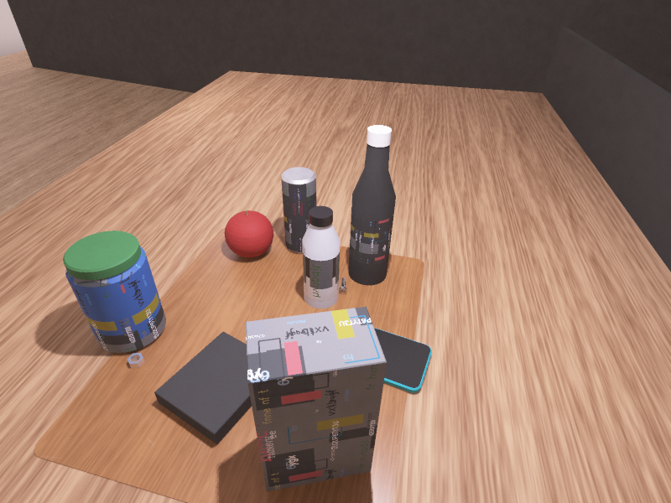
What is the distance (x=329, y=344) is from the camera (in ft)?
1.06

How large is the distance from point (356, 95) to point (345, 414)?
1.25 metres

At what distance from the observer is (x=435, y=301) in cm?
60.9

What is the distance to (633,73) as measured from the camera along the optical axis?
0.89 meters

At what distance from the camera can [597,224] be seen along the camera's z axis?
0.79 metres

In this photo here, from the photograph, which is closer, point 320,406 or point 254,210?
point 320,406

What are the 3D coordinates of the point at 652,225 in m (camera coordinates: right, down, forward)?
(0.561, -0.047, 0.740)

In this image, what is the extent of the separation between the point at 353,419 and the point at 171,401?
0.21m

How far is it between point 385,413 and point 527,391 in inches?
6.81

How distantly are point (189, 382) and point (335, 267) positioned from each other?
22.4 cm

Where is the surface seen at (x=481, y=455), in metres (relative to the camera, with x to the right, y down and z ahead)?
(0.150, 0.209, 0.427)

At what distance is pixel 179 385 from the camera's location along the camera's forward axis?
461 mm

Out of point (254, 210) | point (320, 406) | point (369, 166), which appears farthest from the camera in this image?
point (254, 210)

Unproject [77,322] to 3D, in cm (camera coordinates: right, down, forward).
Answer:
(-34.7, 9.5, 56.2)

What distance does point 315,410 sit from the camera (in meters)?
0.33

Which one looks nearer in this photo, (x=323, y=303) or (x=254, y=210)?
(x=323, y=303)

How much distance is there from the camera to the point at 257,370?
11.87 inches

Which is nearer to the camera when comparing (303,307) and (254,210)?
(303,307)

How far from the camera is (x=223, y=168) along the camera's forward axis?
3.091ft

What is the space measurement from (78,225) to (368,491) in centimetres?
66.3

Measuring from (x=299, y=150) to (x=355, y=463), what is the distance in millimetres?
788

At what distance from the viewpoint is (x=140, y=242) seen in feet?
2.33

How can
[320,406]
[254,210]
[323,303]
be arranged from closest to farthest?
[320,406] < [323,303] < [254,210]
